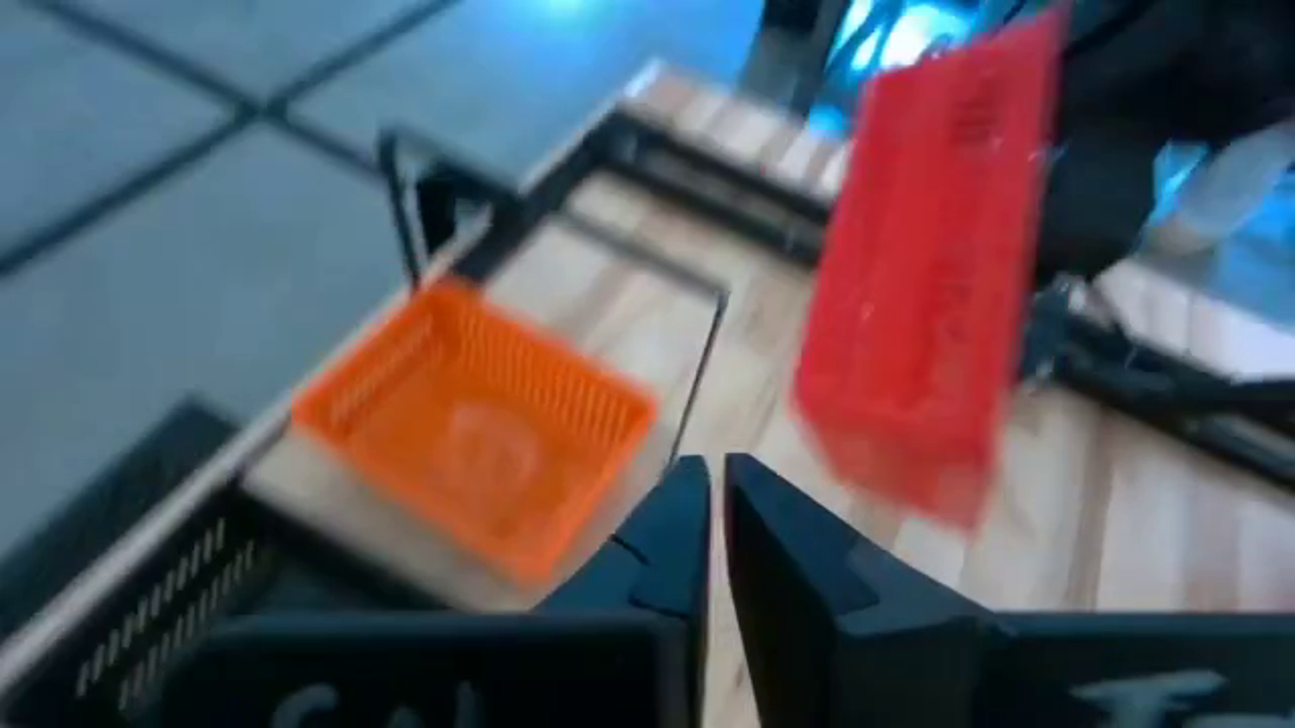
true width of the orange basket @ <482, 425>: 15.0 cm
